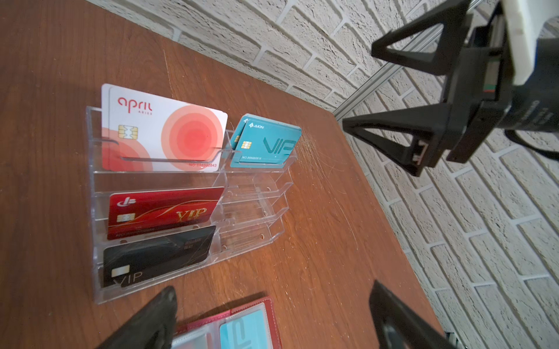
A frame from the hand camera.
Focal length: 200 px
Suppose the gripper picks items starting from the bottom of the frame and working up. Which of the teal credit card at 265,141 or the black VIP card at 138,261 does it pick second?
the teal credit card

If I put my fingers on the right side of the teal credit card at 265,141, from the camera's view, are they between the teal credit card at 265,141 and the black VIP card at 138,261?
no

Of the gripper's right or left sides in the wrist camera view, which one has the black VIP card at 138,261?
left

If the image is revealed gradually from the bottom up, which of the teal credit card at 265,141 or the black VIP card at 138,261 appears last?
the teal credit card

